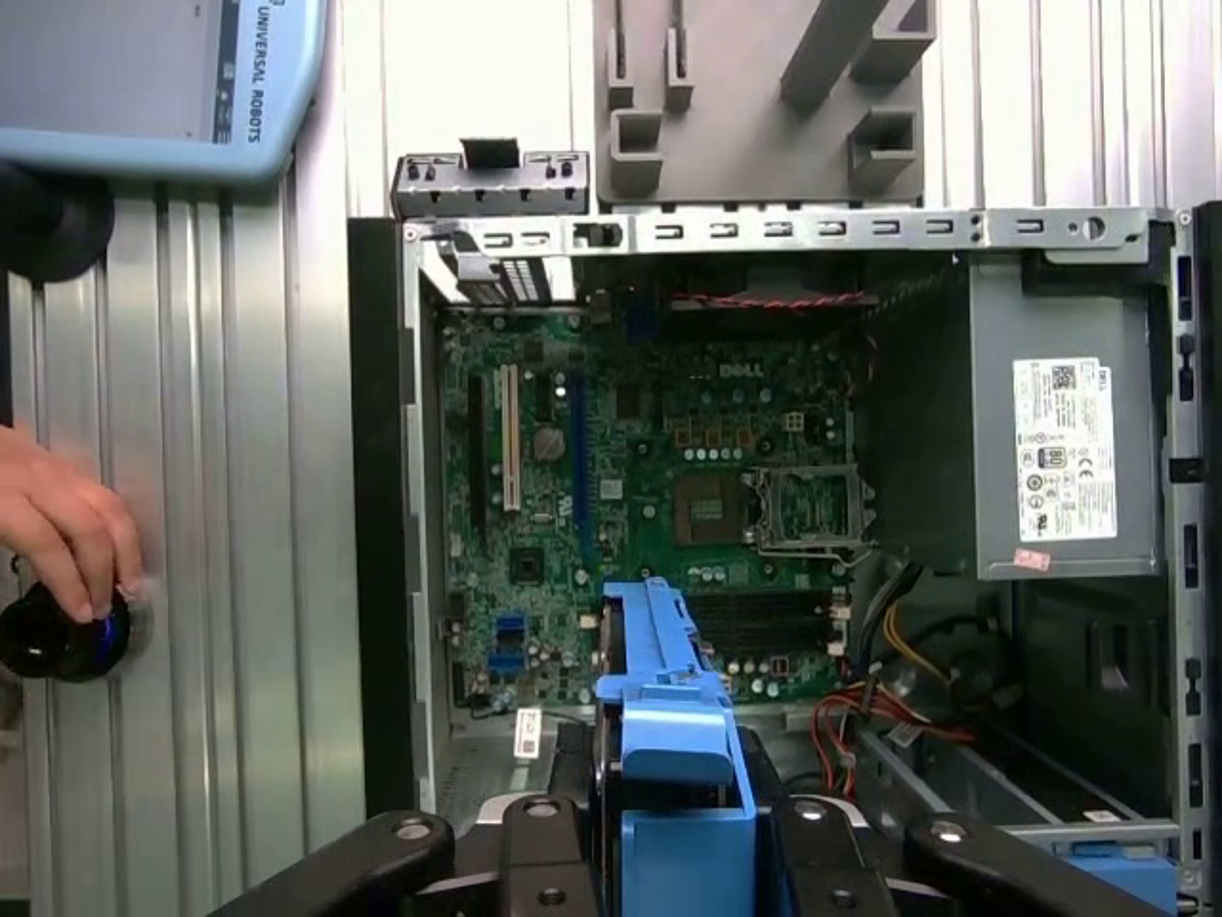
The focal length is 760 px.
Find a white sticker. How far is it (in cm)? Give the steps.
Position in the image: (1062, 396)
Edges: (1061, 360), (1069, 540)
Apparent size = √((1069 − 1061)² + (540 − 360)²) = 180 px
Physical size ≈ 7.7 cm
Depth = focal length × physical size / apparent size = 760 × 7.7 / 180 = 32.5 cm
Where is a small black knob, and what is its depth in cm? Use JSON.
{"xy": [44, 644], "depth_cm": 42.2}
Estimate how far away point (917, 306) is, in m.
0.370
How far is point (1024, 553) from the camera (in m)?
0.320
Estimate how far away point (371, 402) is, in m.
0.300
